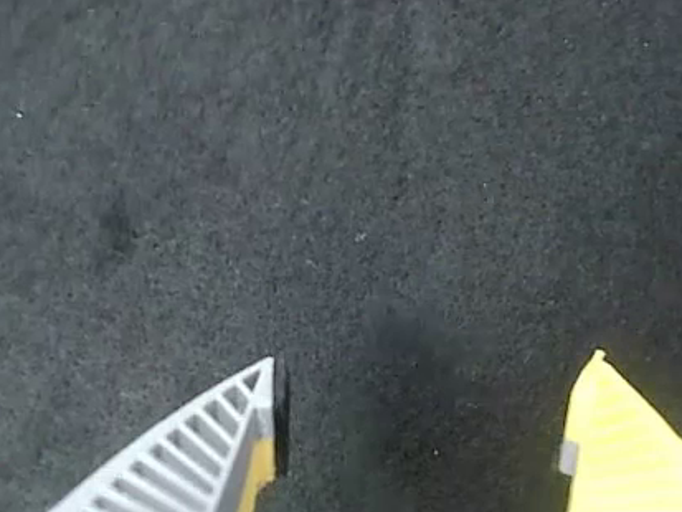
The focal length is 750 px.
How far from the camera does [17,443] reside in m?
0.153

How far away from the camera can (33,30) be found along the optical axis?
0.529ft

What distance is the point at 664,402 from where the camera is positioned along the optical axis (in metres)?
0.157

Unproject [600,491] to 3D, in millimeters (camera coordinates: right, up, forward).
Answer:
(31, -28, 90)

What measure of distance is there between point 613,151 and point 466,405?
0.062 metres

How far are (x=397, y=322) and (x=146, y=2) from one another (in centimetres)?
8.7

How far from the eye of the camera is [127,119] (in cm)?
16.0

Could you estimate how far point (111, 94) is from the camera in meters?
0.160

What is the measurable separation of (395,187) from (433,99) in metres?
0.021

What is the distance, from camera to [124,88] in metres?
0.161

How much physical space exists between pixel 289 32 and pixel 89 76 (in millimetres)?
44

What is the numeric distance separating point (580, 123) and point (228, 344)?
0.289 ft

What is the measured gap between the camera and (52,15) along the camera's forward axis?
0.162m

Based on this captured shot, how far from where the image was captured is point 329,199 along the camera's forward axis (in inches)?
6.27

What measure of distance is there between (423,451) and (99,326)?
7.2 cm

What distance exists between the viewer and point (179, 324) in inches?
6.14

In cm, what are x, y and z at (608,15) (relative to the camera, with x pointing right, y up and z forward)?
(5.7, 5.2, 16.5)

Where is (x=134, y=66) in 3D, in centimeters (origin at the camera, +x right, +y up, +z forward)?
(-4.4, 4.1, 16.1)
